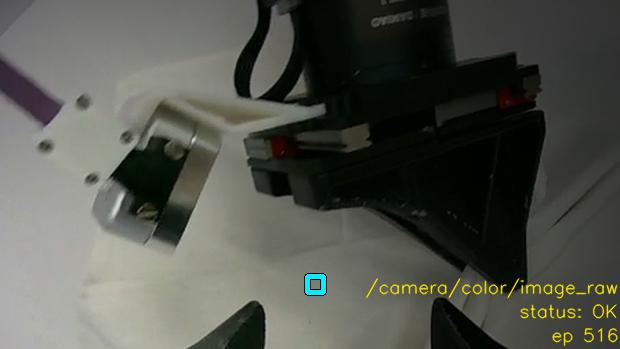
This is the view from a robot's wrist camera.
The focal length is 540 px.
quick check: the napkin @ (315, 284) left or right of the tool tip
left
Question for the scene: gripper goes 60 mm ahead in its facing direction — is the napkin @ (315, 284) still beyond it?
Yes.
